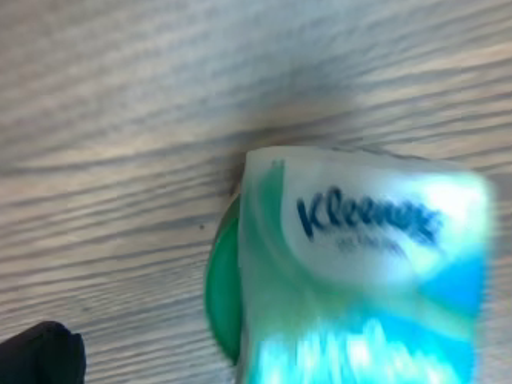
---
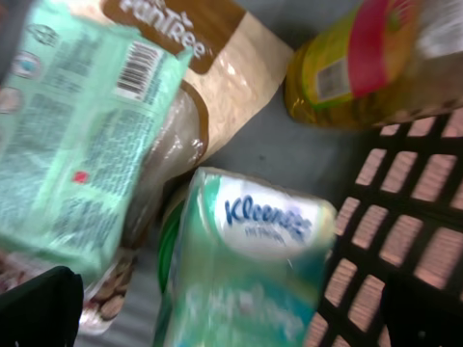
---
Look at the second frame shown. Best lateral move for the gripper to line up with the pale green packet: left.
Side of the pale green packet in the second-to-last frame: right.
